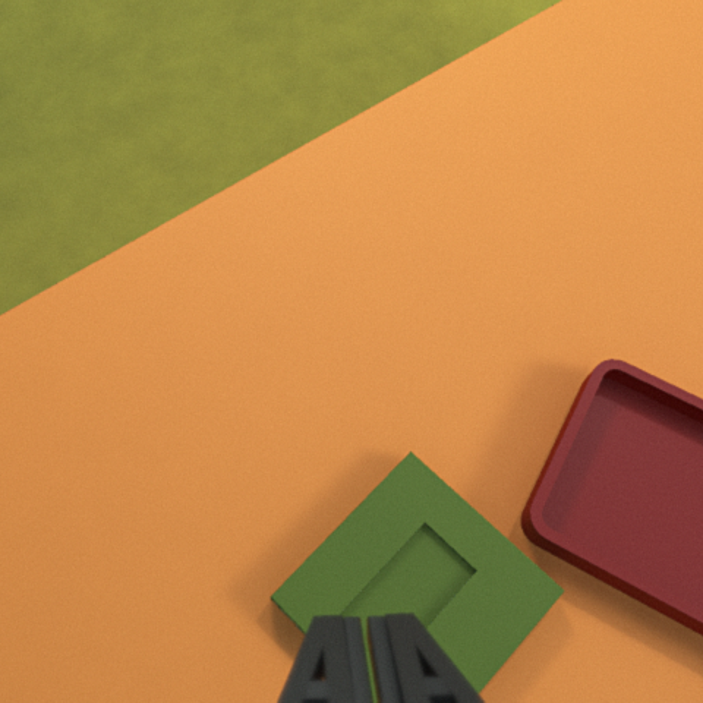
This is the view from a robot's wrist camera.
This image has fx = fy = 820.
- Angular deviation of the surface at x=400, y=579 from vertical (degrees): 90
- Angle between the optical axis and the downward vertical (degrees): 23
